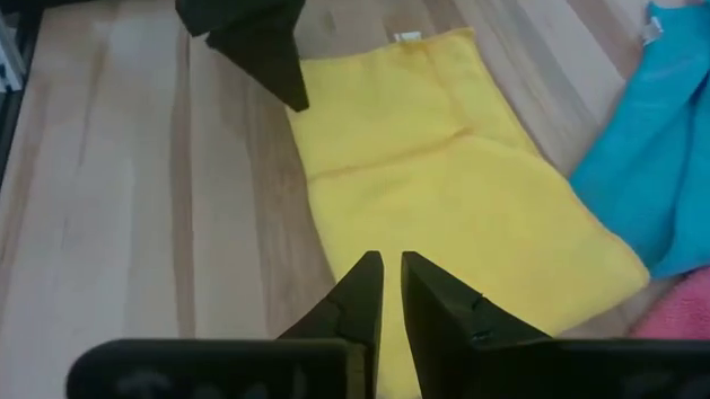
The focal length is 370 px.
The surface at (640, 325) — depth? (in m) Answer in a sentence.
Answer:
From where the picture was taken, the surface at (640, 325) is about 0.211 metres away.
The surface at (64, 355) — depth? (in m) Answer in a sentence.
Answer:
From where the picture was taken, the surface at (64, 355) is about 0.214 metres away.
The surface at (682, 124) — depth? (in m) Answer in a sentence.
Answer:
From where the picture was taken, the surface at (682, 124) is about 0.267 metres away.
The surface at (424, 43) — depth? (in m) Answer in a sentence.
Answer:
From where the picture was taken, the surface at (424, 43) is about 0.321 metres away.
